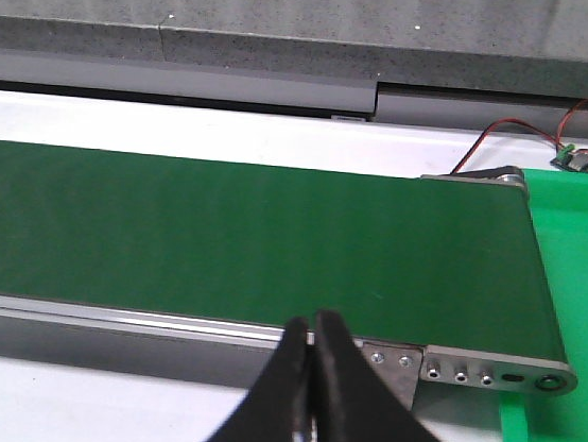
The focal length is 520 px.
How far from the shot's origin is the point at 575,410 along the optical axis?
1.061ft

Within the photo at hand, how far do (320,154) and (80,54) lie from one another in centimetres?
27.8

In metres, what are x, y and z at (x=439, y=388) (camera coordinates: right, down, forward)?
(0.095, 0.109, 0.341)

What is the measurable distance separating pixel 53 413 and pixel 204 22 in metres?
0.383

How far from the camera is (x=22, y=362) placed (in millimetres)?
358

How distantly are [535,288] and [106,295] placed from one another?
256mm

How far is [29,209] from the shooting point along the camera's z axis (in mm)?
368

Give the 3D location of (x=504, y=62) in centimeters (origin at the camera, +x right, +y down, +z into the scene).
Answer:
(19.7, -14.9, 48.5)

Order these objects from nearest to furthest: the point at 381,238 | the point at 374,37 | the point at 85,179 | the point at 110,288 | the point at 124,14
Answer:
the point at 110,288 → the point at 381,238 → the point at 85,179 → the point at 374,37 → the point at 124,14

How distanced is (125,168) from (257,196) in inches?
4.17

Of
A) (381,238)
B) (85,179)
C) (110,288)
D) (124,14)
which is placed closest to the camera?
(110,288)

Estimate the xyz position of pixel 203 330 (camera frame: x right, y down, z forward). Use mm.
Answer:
(-52, 63, 303)

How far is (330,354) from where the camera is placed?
0.304ft

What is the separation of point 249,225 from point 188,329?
8.5cm

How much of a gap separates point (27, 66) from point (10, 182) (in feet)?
0.864

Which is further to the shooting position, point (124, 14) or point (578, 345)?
point (124, 14)

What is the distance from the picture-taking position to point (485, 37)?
50.9 centimetres

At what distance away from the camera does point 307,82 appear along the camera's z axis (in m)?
0.555

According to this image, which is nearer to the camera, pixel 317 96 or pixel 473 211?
pixel 473 211

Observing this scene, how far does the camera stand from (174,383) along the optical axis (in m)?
0.346

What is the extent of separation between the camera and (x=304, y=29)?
52.4cm

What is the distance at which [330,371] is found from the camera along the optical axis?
0.287 feet
